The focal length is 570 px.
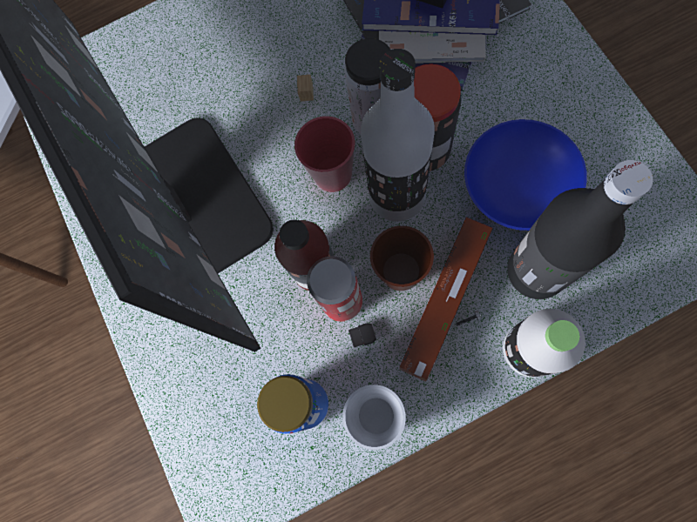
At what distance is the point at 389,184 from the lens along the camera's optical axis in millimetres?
632

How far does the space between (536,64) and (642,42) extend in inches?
43.28

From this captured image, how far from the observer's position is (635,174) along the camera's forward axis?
0.432 metres

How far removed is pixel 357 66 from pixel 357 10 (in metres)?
0.213

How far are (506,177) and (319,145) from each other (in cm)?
25.2

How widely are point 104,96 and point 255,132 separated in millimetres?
227

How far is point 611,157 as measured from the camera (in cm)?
75.1

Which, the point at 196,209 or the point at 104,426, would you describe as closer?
the point at 196,209

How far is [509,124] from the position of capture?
0.736 meters

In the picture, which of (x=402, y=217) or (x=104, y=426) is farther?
(x=104, y=426)

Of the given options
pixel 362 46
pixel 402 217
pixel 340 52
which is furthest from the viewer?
pixel 340 52

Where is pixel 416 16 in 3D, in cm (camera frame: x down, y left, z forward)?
(-33.6, -9.4, 77.6)

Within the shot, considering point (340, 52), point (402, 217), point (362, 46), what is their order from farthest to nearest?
point (340, 52) > point (402, 217) > point (362, 46)

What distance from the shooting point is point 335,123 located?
70.1 cm

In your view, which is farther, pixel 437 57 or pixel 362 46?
pixel 437 57

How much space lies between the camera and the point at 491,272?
72.6 cm

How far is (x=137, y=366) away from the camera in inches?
28.88

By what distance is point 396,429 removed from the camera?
0.635 m

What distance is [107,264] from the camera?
31.8cm

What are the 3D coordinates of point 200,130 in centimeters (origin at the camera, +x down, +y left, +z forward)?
(-18.4, 20.9, 80.0)

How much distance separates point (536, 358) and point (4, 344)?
1525mm

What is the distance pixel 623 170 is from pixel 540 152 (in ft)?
1.079

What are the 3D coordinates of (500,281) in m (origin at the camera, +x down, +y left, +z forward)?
(0.026, -0.194, 0.722)
